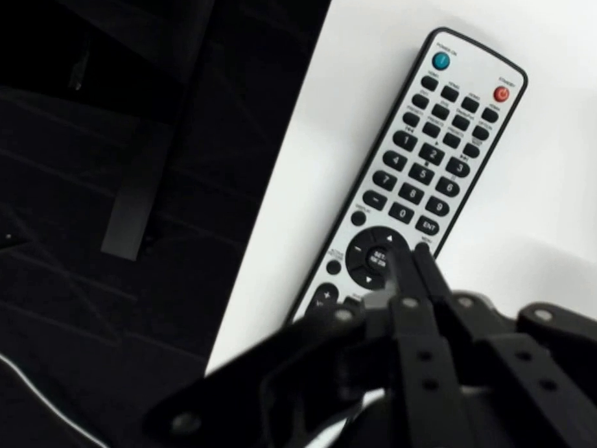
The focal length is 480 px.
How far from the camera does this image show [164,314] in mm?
946

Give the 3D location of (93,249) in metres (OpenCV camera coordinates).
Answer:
(-0.389, 0.050, 0.926)

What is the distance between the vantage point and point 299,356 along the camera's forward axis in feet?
0.339

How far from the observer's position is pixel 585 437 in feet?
0.232

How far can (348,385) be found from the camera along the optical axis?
12.2 cm

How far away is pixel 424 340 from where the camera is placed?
0.101m

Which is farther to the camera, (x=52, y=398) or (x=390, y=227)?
(x=52, y=398)

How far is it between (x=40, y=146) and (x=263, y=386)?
0.948m

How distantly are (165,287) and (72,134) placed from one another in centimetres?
33.0

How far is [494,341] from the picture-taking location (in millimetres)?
99

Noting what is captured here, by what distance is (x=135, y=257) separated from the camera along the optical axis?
90.6 centimetres

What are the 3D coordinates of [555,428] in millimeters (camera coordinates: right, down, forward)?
(41, 32, 73)

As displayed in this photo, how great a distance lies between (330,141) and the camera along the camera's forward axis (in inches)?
9.24

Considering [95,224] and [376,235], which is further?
[95,224]

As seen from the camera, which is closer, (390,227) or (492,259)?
(390,227)

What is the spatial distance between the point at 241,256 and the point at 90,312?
31.2 centimetres

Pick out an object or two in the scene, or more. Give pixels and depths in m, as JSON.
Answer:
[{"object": "remote control", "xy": [421, 174], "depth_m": 0.221}]

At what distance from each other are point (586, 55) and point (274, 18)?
732 millimetres
